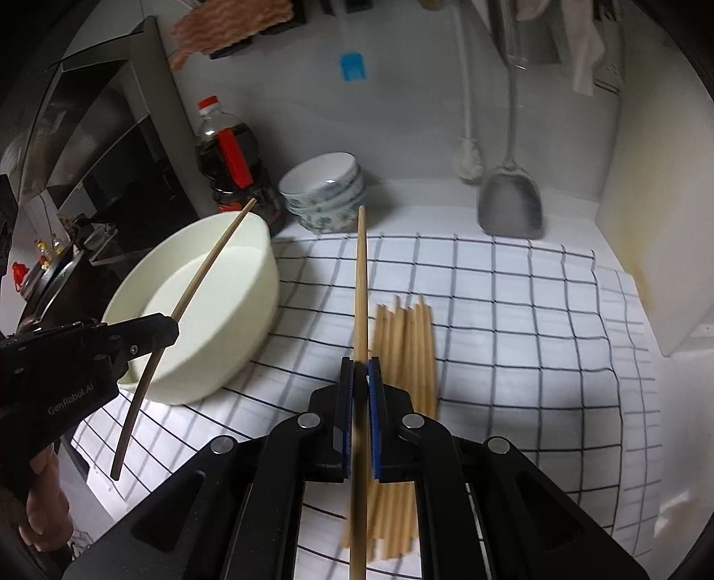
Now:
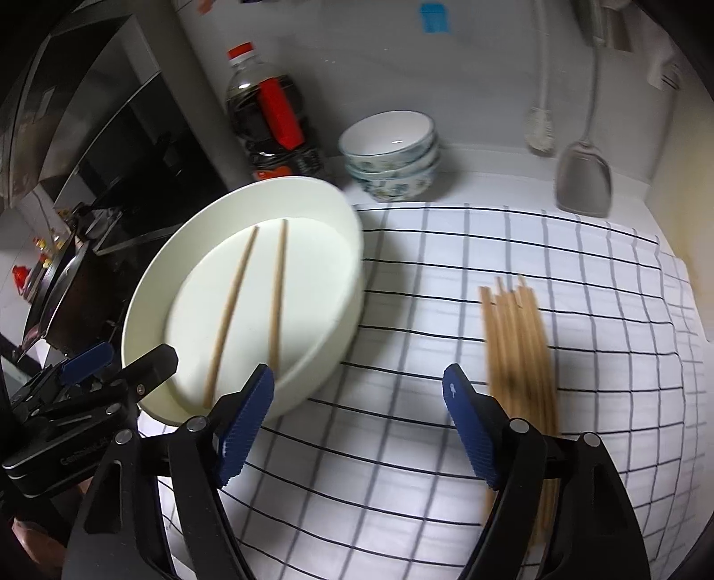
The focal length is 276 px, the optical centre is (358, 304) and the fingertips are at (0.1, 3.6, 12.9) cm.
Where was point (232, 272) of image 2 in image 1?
[188, 288]
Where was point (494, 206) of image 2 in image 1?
[407, 233]
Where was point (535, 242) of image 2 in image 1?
[442, 264]
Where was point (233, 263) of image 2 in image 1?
[190, 282]
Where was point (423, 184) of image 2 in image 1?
[347, 217]
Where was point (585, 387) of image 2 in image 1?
[476, 400]
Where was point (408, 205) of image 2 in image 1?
[333, 236]
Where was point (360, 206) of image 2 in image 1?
[295, 238]
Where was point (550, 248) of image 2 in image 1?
[458, 269]
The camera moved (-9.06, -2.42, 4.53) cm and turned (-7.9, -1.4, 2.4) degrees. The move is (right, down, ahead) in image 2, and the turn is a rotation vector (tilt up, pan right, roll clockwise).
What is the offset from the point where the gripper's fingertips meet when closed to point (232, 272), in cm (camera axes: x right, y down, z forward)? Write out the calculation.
In image 1: (188, 288)
Lens distortion: too large to triangulate
Estimated depth ≈ 30.9 cm
Right of the camera ≈ -15.4 cm
Down from the camera ≈ -3.9 cm
From the fingertips = (right, down, depth) − fingertips = (-15.4, -3.9, 30.9) − (0.1, 3.6, 12.9) = (-15.5, -7.5, 18.0) cm
Between the fingers? no
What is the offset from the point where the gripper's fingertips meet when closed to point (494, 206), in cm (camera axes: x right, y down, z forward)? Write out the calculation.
In image 1: (407, 233)
Lens distortion: too large to triangulate
Estimated depth ≈ 27.3 cm
Right of the camera ≈ 15.5 cm
Down from the camera ≈ -11.2 cm
From the fingertips = (right, down, depth) − fingertips = (15.5, -11.2, 27.3) − (0.1, 3.6, 12.9) = (15.4, -14.8, 14.4) cm
Between the fingers? no
